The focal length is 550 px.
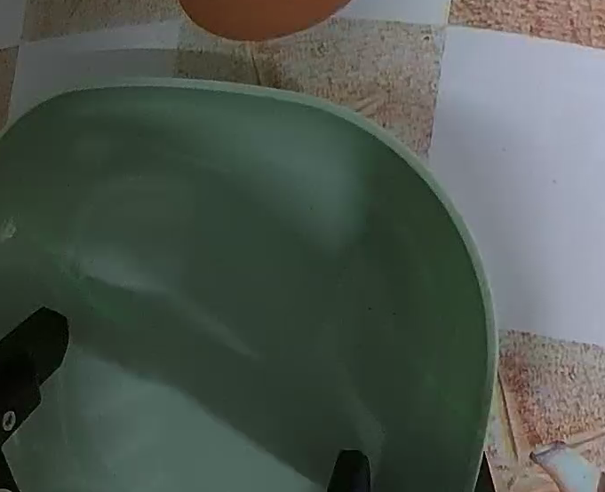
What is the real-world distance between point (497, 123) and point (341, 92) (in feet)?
0.150

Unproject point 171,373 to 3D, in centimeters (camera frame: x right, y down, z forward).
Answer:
(-4.5, 4.1, 17.6)

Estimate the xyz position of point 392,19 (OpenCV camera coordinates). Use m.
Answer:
(0.024, -0.067, 0.150)

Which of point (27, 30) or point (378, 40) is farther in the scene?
point (27, 30)

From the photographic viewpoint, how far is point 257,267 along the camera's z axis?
0.527ft

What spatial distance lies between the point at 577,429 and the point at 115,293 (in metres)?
0.153

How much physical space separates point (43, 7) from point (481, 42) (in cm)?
17.3

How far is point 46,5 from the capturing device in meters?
0.194

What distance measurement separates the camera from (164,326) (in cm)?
17.6

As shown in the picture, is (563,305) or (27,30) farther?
(27,30)

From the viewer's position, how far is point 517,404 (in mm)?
146

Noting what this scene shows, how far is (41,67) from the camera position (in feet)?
0.642

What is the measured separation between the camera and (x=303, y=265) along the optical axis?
0.503 ft

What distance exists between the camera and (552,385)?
0.467ft

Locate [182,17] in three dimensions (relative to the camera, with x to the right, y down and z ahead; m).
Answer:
(-0.043, -0.078, 0.172)

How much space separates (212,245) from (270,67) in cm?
5.7

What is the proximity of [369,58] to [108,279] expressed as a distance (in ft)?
0.353

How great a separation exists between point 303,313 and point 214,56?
8.7 cm

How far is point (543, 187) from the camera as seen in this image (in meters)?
0.141

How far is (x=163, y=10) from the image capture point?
17.5 centimetres
